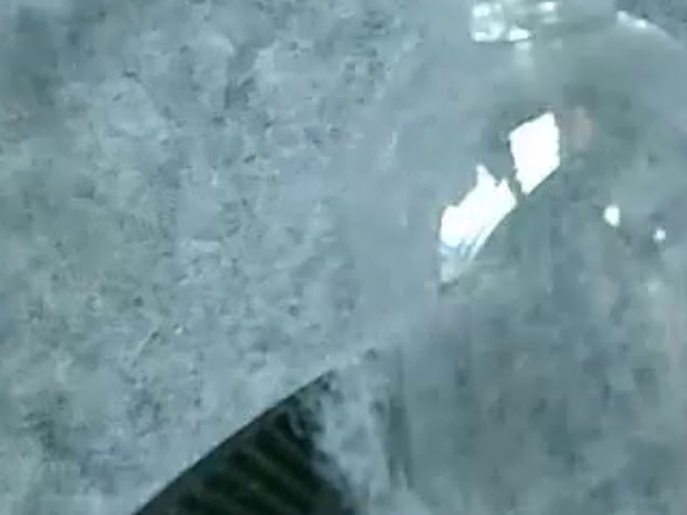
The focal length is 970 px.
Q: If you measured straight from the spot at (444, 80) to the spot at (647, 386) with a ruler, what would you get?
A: It comes to 0.044 meters.
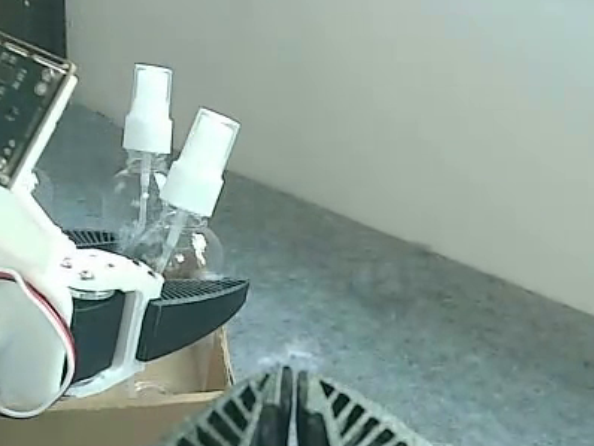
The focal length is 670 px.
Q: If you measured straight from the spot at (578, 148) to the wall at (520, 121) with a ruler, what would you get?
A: It comes to 0.043 meters.
